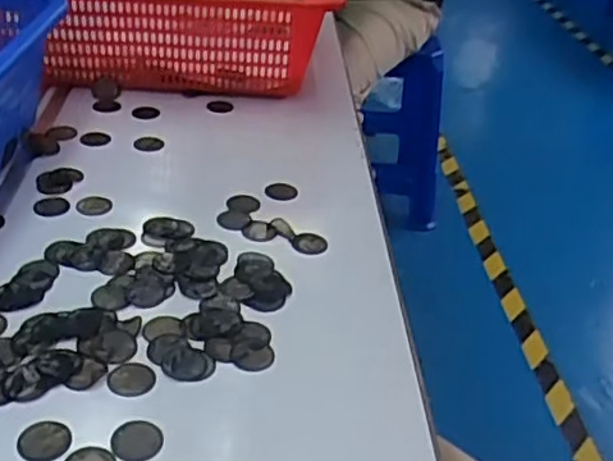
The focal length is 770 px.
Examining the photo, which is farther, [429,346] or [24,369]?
[429,346]

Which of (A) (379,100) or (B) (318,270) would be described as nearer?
(B) (318,270)

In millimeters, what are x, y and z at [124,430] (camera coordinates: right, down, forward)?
(-100, 110, 424)

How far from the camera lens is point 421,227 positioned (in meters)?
1.911

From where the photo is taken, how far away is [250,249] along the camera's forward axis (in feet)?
1.878

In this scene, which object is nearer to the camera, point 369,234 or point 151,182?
point 369,234

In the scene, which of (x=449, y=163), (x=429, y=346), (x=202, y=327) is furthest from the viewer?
(x=449, y=163)

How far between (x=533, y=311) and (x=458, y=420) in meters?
0.411

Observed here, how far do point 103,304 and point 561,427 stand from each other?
3.712 ft

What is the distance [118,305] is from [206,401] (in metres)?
0.101

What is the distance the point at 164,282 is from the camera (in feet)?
1.745

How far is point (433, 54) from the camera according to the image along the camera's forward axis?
1781 millimetres

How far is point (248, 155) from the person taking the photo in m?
0.757

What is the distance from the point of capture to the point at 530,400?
4.834 feet

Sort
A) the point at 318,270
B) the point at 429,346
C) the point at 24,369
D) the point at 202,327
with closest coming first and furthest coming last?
the point at 24,369
the point at 202,327
the point at 318,270
the point at 429,346

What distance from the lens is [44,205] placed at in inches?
23.33

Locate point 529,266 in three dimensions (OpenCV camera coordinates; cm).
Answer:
(52.8, 8.6, 185.1)

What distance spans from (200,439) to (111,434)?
4.8 cm

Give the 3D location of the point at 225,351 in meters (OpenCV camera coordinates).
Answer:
(-0.051, 0.076, 0.486)

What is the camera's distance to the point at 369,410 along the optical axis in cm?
47.0

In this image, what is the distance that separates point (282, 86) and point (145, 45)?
0.144m

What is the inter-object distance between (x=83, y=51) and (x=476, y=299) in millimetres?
1207

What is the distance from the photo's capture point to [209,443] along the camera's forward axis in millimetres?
421
